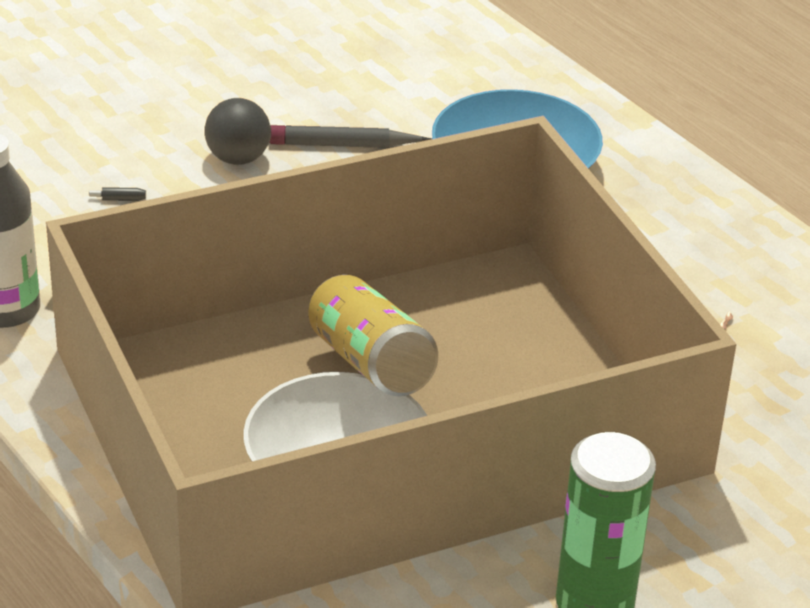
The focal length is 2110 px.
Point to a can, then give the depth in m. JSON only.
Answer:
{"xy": [605, 522], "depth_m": 1.322}

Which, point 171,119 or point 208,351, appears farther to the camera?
point 171,119

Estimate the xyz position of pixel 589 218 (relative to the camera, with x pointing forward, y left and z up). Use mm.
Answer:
(1594, -140, 65)

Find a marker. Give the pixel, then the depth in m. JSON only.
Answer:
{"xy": [341, 136], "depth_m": 1.808}

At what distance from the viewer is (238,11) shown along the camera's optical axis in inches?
78.42

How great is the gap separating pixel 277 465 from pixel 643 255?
0.347 metres

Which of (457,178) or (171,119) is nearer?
(457,178)

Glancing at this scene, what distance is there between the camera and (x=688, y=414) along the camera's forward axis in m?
1.461

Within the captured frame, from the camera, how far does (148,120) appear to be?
1.842m

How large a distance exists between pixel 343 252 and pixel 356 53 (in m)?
0.354

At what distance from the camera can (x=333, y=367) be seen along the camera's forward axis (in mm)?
1584

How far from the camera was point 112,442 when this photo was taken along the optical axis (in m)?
1.469

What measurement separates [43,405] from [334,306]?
0.225 m

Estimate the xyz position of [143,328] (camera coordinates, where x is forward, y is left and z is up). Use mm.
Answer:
(1605, 200, -19)

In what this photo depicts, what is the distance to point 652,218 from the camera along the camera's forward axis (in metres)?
1.753

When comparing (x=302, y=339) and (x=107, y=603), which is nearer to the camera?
(x=302, y=339)

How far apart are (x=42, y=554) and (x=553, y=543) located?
52.52 inches

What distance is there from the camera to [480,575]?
1.424 meters

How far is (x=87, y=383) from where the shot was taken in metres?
1.508
